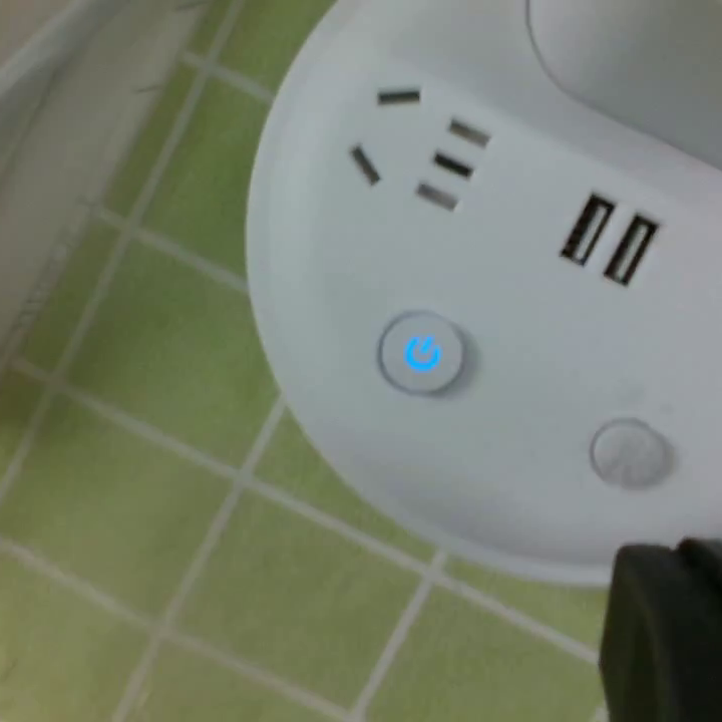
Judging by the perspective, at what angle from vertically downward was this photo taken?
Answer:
4°.
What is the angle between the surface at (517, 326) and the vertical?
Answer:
89°.
